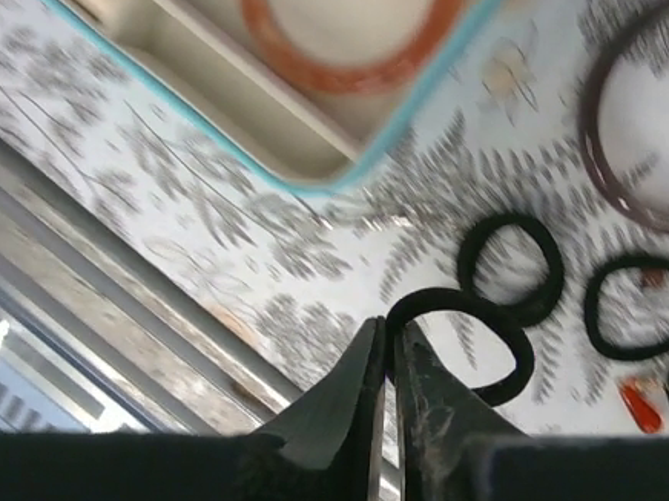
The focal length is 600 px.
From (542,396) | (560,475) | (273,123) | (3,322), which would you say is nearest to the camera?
(560,475)

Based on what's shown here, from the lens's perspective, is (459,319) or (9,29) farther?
(9,29)

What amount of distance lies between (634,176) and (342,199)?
105 mm

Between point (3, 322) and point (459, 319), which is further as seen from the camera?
point (3, 322)

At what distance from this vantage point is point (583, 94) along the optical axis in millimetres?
189

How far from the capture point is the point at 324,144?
0.20 meters

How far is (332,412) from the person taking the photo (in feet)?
0.29

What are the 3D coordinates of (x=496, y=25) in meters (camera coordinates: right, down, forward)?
(0.054, -0.076, 0.197)

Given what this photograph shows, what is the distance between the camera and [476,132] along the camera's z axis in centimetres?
20.8

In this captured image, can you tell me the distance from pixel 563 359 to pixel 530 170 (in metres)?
0.07

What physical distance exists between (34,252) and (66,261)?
17 mm

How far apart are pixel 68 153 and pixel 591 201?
0.21 meters

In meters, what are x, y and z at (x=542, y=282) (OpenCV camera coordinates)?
(0.075, 0.012, 0.212)

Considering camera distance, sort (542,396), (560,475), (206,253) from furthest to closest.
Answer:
(206,253)
(542,396)
(560,475)

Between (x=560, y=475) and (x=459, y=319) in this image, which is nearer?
(x=560, y=475)

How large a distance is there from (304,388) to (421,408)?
179mm

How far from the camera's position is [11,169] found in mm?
279

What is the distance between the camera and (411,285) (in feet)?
0.76

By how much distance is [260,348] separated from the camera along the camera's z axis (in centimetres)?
26.3

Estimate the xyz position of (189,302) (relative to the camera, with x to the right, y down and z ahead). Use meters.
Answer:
(-0.062, 0.023, 0.269)

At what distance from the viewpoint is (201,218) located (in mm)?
254

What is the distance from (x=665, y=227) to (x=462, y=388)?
0.420 ft

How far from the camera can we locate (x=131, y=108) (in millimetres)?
251
